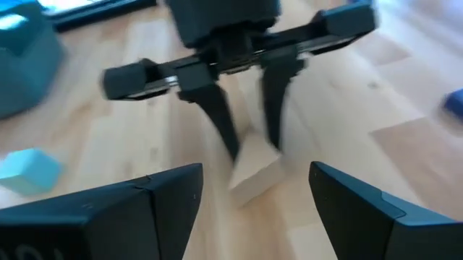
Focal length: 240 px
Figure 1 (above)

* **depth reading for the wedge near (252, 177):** 16.4 centimeters.
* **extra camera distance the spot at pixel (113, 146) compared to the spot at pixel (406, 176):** 7.4 centimeters.
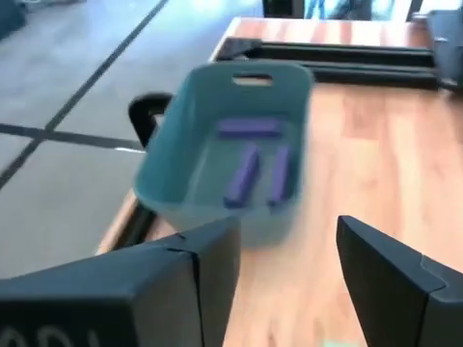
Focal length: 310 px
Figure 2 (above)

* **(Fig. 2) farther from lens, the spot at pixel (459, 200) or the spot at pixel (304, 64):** The spot at pixel (304, 64).
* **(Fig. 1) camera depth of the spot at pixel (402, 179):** 16.0 centimeters.
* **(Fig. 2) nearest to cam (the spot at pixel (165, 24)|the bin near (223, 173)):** The bin near (223, 173).
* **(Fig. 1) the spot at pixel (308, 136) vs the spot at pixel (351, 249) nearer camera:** The spot at pixel (351, 249).
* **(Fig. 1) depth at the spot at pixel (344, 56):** 25.8 centimeters.
